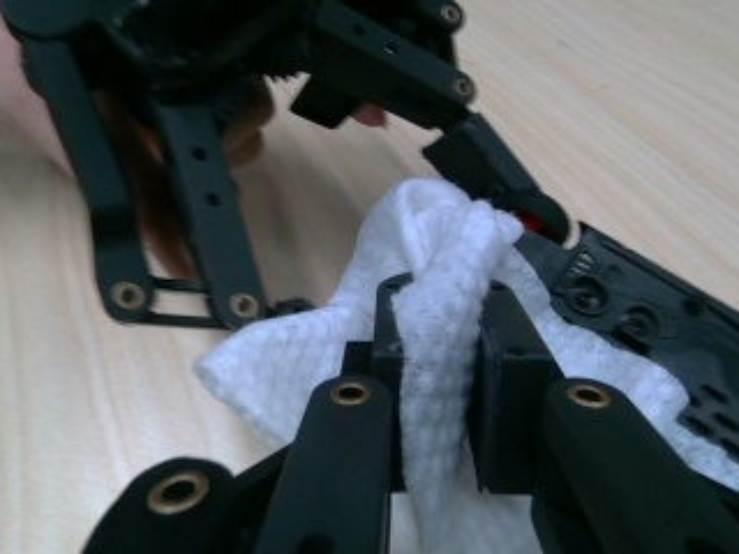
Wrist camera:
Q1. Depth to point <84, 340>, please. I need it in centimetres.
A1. Estimated at 16.3 cm.

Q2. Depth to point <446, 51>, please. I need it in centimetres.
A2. Estimated at 14.6 cm.

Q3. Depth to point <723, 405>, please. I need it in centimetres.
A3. Estimated at 8.9 cm.

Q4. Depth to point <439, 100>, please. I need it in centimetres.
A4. Estimated at 13.6 cm.

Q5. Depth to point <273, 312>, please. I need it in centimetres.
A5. Estimated at 11.6 cm.

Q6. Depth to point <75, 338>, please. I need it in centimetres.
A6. Estimated at 16.3 cm.

